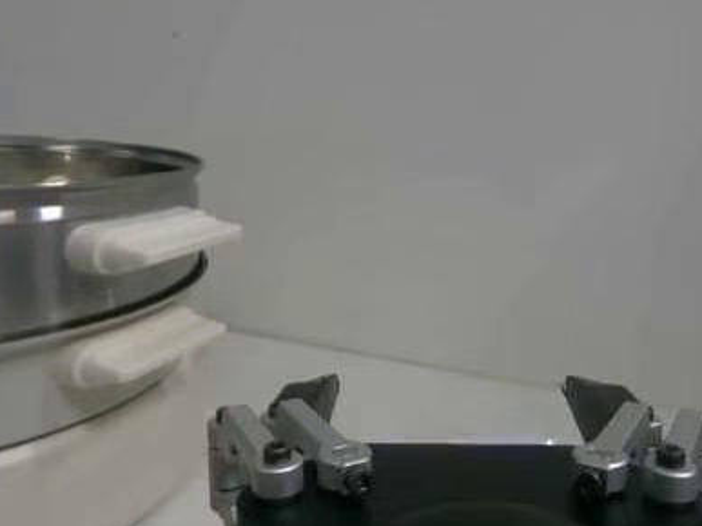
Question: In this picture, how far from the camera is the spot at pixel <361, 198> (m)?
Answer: 0.620 metres.

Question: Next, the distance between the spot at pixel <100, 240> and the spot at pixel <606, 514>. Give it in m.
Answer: 0.256 metres.

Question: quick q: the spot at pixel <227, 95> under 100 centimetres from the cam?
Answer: Yes.

